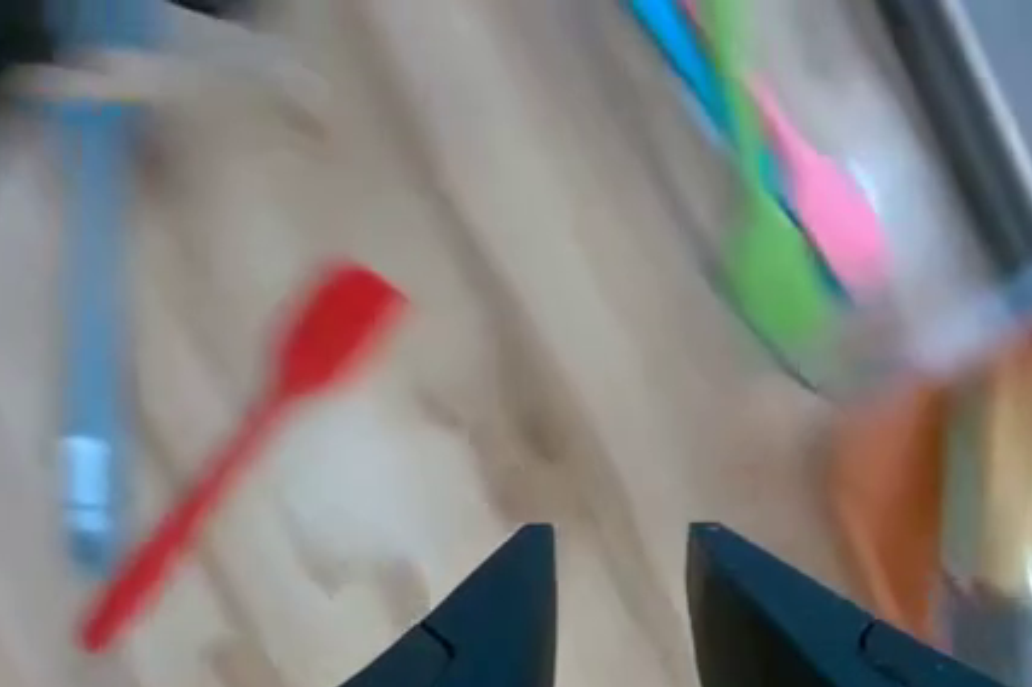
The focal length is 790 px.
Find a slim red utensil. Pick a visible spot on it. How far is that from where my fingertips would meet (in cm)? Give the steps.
Where the fingertips would meet: at (636, 563), depth ≈ 10.9 cm
Slim red utensil: at (354, 303), depth ≈ 35.6 cm
Forward = object depth - fingertip depth = 35.6 - 10.9 = 24.7 cm
Right of the fingertips ≈ -10.4 cm
Down from the fingertips ≈ -7.5 cm
Total distance = √(forward² + right² + down²) = √(24.7² + (-10.4)² + (-7.5)²) = 27.8 cm
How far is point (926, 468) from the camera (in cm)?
37.5
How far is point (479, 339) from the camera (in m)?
0.36
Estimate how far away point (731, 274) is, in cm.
37.4
